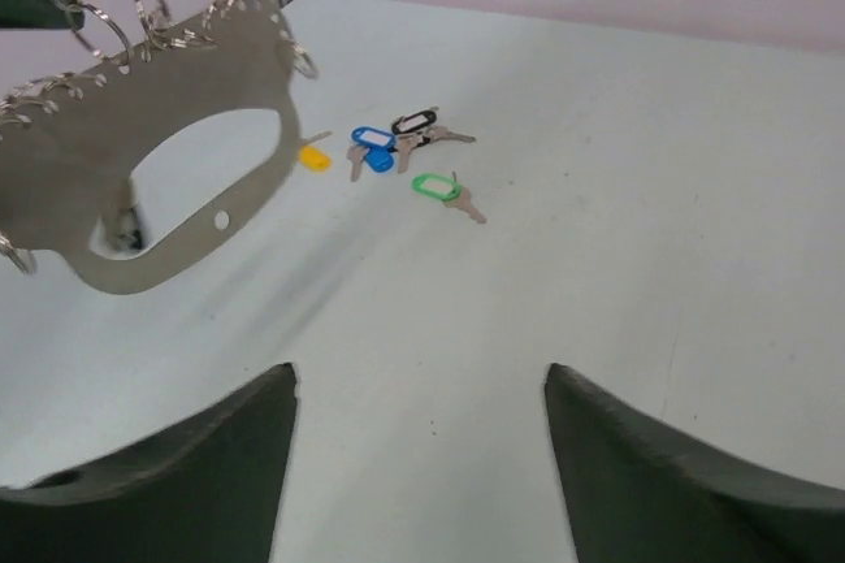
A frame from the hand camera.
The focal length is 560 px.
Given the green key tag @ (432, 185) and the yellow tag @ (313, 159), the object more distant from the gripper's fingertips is the yellow tag.
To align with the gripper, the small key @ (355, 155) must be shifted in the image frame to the right.
